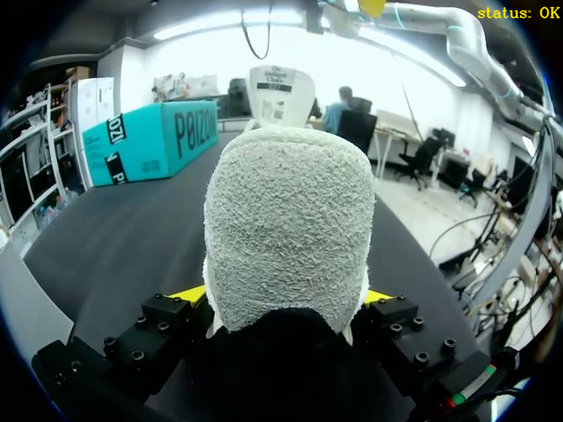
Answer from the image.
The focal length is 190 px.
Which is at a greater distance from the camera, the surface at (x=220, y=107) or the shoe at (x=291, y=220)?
The surface at (x=220, y=107), by depth.
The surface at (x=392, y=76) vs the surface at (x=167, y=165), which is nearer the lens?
The closer one is the surface at (x=167, y=165).
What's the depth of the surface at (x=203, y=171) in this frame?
Looks like 37.2 centimetres.
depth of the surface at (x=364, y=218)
Around 6.3 centimetres.
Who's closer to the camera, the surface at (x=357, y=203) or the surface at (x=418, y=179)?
The surface at (x=357, y=203), by the look of it.
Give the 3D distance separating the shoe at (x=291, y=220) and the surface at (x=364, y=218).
Close to 2.7 centimetres.
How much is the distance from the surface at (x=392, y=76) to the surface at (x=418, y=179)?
Estimated: 201.4 centimetres.
